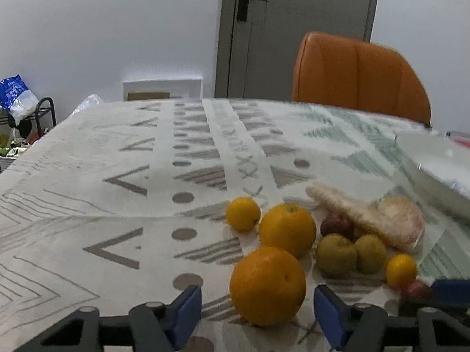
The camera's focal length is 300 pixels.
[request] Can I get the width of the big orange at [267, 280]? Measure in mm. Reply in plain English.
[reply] For the big orange at [267, 280], the width is 40 millimeters.
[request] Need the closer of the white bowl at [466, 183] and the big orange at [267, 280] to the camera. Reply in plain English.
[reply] Depth-wise, of the white bowl at [466, 183] and the big orange at [267, 280], the nearer is the big orange.
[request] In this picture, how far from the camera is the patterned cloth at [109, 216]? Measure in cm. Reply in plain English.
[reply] The camera is separated from the patterned cloth at [109, 216] by 21.8 centimeters.
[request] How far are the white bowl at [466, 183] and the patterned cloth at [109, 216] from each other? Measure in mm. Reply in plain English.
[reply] The patterned cloth at [109, 216] lies at a distance from the white bowl at [466, 183] of about 426 millimeters.
